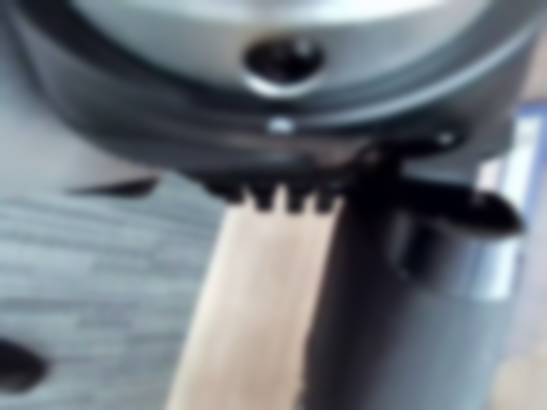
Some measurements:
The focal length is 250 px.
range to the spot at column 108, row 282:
47 cm
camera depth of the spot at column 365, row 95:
5 cm
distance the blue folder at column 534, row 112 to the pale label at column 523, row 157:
6 cm
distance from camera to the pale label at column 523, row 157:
29 cm
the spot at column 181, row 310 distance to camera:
56 cm
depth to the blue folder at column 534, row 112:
29 cm
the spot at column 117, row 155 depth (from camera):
6 cm
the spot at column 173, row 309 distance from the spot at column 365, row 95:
61 cm
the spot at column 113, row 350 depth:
49 cm
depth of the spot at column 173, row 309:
55 cm
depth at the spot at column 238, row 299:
57 cm
